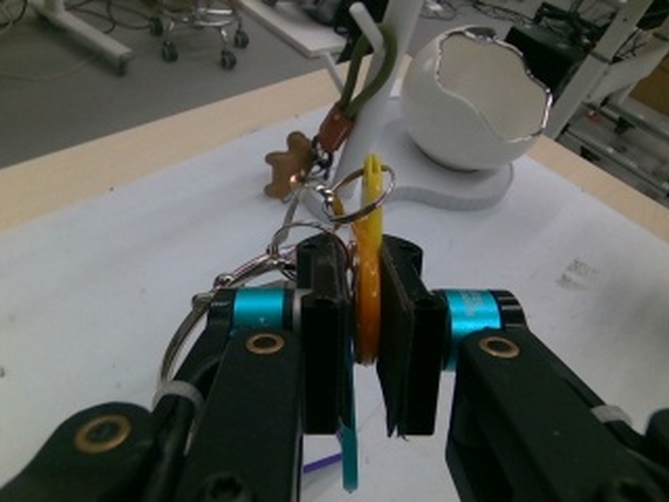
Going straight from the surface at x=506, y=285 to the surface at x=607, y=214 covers 7.8 inches.
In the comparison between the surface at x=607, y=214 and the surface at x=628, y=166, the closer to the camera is the surface at x=607, y=214.
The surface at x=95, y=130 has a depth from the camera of 50.4 inches.
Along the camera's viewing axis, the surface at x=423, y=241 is 14.9 inches out.
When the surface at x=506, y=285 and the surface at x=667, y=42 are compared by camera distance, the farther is the surface at x=667, y=42.
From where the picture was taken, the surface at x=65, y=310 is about 9.9 inches away.
